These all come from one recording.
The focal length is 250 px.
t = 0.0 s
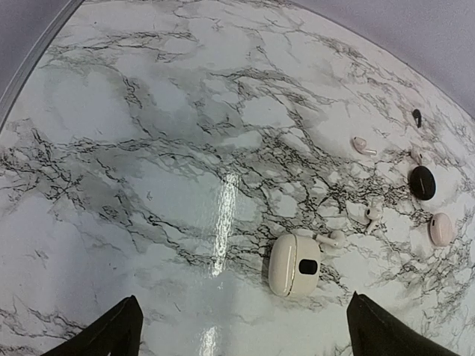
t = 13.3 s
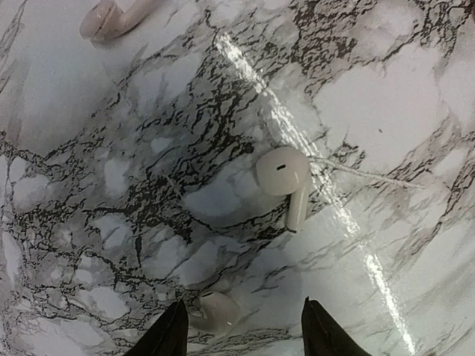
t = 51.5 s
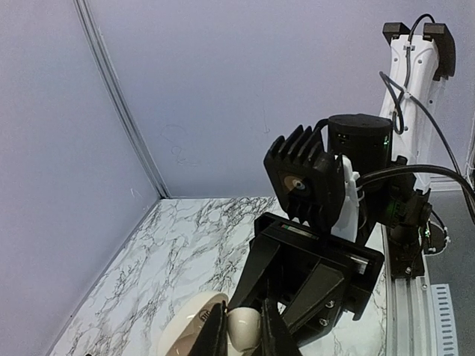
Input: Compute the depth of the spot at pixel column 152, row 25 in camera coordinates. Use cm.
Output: 57.9 centimeters
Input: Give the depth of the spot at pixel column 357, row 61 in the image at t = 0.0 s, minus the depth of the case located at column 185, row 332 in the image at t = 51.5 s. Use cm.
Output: 23.7 centimeters
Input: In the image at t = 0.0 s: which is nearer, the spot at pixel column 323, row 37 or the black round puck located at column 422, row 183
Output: the black round puck located at column 422, row 183
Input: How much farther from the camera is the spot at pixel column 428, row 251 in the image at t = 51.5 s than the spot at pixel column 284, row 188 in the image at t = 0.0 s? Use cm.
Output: 16.1 centimeters
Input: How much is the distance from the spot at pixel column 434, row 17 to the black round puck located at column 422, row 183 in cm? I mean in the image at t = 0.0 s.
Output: 33.5 centimeters
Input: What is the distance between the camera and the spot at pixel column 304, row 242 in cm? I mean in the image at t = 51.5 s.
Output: 16.1 centimeters
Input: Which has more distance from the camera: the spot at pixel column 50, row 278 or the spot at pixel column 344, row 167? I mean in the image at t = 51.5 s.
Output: the spot at pixel column 50, row 278
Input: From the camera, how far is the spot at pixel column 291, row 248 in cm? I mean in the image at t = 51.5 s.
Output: 15.9 centimeters
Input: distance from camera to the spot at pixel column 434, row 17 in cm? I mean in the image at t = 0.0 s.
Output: 30.8 centimeters
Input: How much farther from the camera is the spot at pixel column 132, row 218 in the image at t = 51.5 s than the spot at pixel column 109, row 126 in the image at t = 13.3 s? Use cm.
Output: 70.9 centimeters
